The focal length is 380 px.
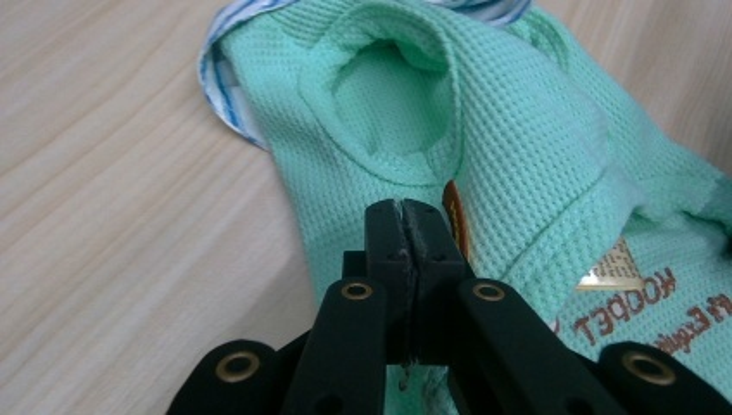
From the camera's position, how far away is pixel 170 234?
0.13 m

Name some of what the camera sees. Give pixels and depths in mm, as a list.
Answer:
- waffle fabric (517,130): 99 mm

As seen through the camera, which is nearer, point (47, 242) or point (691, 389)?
point (691, 389)

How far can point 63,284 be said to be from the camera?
0.406 feet

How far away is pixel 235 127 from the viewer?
14.8cm

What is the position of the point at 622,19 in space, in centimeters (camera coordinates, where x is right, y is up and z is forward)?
(13.1, 9.6, 19.1)

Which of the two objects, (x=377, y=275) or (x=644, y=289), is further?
(x=644, y=289)

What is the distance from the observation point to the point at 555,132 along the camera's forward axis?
10.0 cm

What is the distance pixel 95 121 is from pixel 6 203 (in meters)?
0.04

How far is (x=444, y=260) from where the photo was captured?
0.253 ft

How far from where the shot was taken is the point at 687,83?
17.7 centimetres

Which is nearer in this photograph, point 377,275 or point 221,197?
point 377,275

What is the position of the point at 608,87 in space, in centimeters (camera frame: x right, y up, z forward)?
(9.5, 4.7, 14.5)

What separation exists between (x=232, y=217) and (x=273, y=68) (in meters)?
0.06

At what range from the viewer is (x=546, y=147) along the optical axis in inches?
3.85

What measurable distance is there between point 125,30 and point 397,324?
17.7 cm

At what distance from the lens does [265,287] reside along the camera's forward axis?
0.13m

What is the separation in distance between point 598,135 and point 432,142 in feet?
0.16
